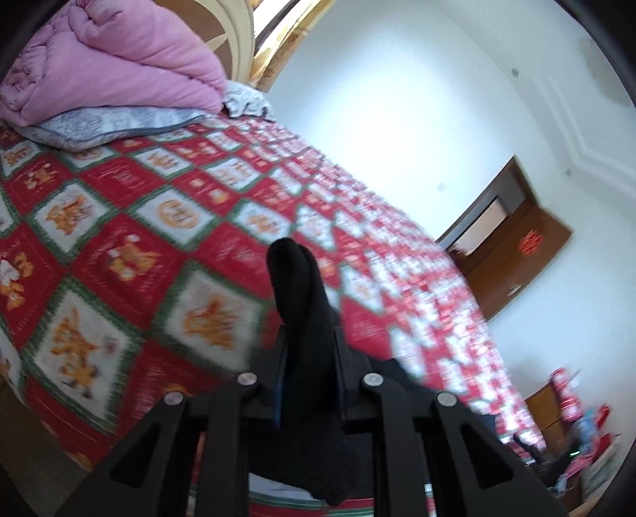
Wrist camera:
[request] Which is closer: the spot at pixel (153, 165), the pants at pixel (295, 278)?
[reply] That would be the pants at pixel (295, 278).
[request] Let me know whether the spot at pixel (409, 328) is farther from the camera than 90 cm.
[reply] no
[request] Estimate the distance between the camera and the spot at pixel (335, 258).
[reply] That's 42.2 cm.
